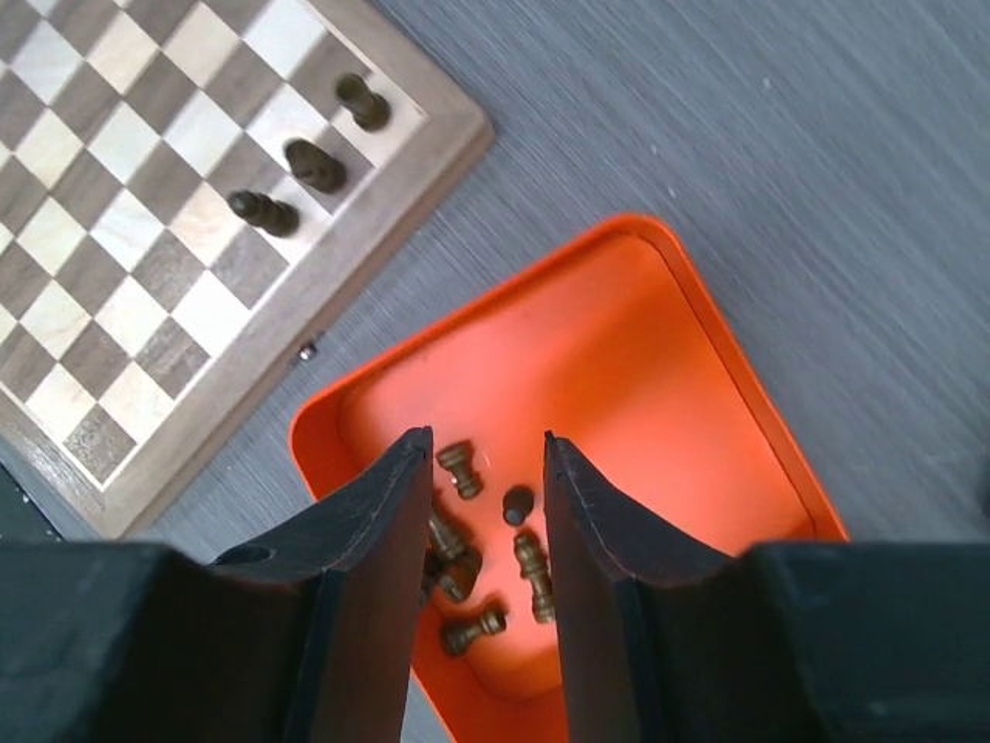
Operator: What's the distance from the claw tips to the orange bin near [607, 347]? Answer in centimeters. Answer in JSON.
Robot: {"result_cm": 15.5}
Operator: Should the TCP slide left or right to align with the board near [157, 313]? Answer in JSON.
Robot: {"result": "left"}
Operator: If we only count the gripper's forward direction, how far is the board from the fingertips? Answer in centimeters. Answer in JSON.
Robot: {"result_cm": 13.0}
